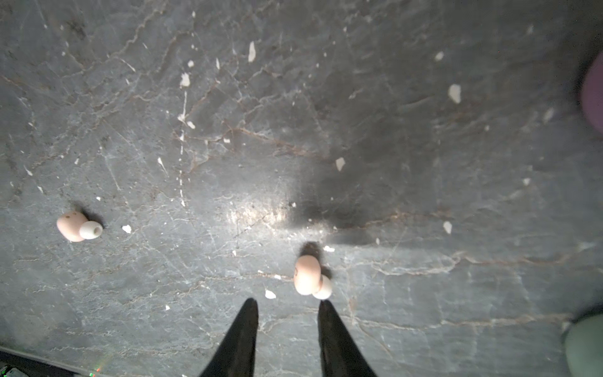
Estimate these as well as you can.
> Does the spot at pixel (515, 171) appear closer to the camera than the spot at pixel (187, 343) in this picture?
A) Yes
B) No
A)
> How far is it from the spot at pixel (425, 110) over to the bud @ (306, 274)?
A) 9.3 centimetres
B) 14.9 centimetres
A)
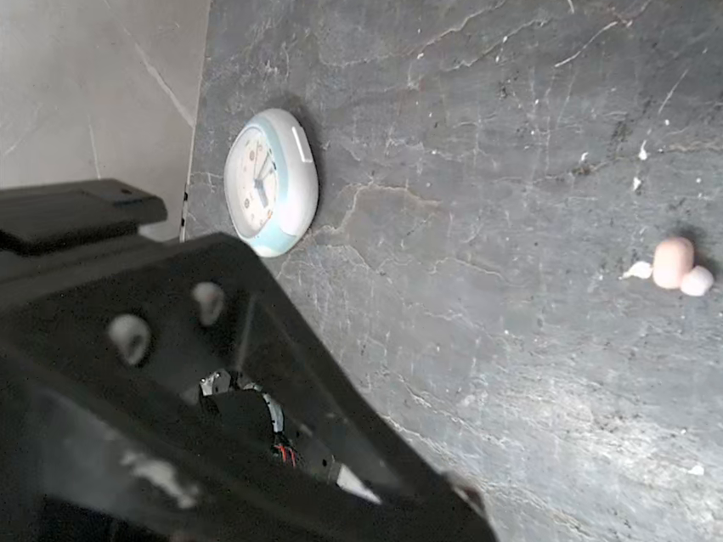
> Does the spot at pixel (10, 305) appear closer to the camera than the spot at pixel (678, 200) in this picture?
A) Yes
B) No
A)
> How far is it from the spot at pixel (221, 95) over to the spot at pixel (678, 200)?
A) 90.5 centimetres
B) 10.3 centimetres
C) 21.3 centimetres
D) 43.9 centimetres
D)
